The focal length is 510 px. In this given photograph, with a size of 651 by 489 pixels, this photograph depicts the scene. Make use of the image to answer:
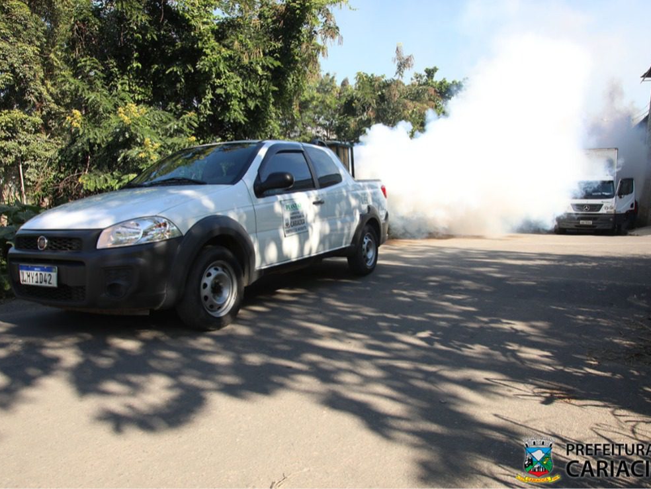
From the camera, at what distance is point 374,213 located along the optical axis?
735 cm

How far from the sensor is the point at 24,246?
442 centimetres

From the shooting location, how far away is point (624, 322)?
5.13 m

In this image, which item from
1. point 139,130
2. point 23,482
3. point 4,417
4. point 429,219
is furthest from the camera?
point 429,219

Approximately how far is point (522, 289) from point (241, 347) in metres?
3.92

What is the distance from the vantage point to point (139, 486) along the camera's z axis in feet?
8.13

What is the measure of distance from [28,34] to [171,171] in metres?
17.6

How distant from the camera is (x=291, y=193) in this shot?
5702 millimetres

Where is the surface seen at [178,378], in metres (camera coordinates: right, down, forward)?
(-1.06, 0.97, 3.69)

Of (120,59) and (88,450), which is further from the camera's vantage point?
(120,59)

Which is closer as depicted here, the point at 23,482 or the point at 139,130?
the point at 23,482

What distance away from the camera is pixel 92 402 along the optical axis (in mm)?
3330

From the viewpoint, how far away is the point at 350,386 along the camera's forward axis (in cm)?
361

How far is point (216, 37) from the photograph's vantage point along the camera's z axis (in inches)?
461

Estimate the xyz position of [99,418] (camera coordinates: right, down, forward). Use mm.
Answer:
(-1391, 1069, 3127)

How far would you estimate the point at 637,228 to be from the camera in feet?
63.9

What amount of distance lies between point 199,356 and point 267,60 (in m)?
9.07

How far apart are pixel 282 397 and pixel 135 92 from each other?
9.79 m

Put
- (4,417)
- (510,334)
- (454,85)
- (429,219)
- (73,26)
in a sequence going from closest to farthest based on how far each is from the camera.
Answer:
(4,417), (510,334), (73,26), (429,219), (454,85)

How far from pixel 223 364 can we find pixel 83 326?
1.73m

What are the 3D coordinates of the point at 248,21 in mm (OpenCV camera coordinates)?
(-1758, -5071, 11625)

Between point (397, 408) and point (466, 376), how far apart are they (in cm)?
78

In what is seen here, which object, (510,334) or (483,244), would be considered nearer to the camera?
(510,334)
